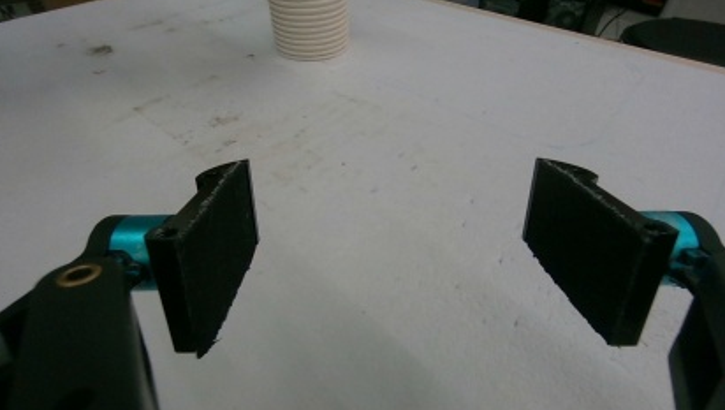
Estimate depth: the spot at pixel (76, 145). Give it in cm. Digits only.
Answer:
26.4
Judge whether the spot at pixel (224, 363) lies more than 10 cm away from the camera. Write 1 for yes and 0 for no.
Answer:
1
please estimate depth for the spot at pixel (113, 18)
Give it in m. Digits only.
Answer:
0.448
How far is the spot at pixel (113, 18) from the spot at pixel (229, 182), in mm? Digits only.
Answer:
490
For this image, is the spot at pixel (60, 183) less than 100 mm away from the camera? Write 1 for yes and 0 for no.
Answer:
0
